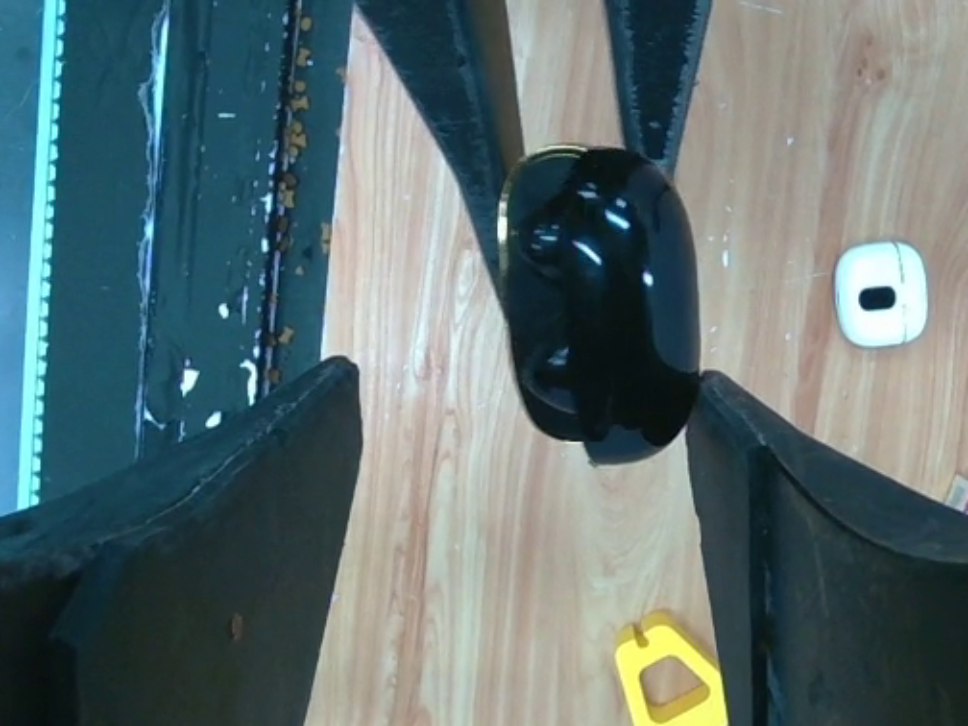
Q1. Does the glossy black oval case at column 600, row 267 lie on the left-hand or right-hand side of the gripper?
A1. right

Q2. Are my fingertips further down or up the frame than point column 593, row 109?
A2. down

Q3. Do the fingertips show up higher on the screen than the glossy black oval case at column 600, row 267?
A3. no

